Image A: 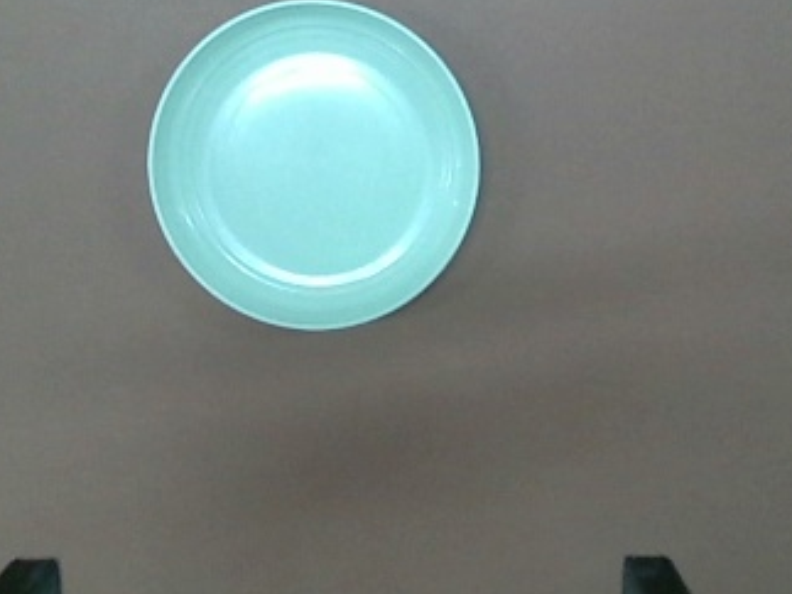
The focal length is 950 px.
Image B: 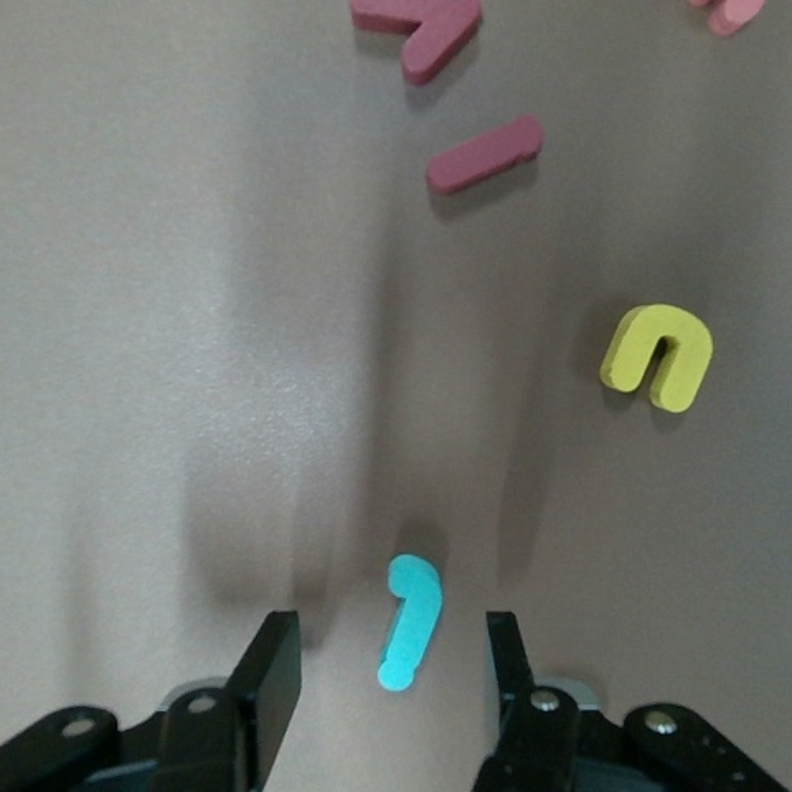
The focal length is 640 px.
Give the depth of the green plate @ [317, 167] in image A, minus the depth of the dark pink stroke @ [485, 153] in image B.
436 mm
